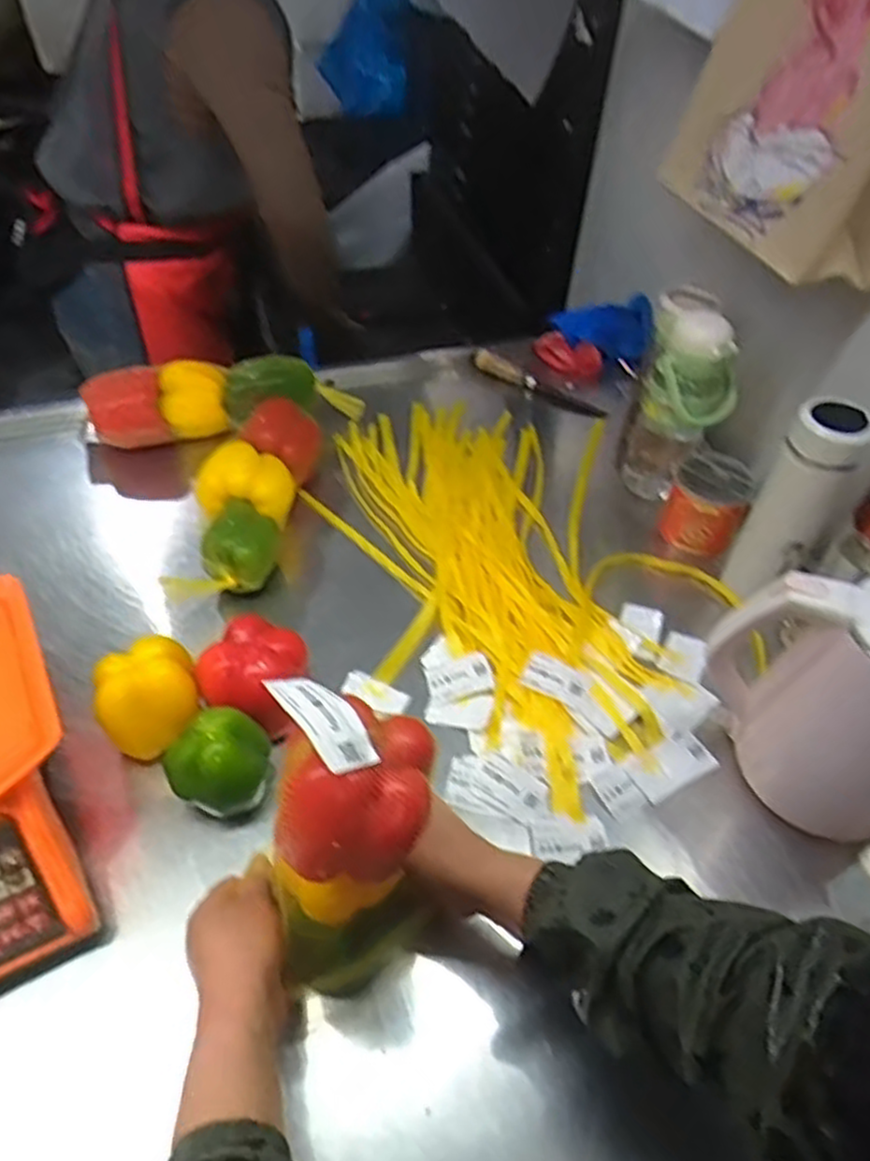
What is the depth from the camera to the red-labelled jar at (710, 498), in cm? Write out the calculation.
Edge pixels: (729, 456), (684, 556)
True size across the line of sight: about 12.6 cm
Size in the image = sqrt((729 - 684)^2 + (556 - 456)^2) = 110 px
Focal length: about 740 px
Distance from the camera = focal length * true size / size in the image = 740 * 12.6 / 110 = 84.8 cm
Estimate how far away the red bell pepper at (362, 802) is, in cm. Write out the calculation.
Edge pixels: (356, 699), (356, 881)
True size across the line of sight: about 10.1 cm
Size in the image = 881 - 699 = 182 px
Distance from the camera = focal length * true size / size in the image = 740 * 10.1 / 182 = 41.1 cm
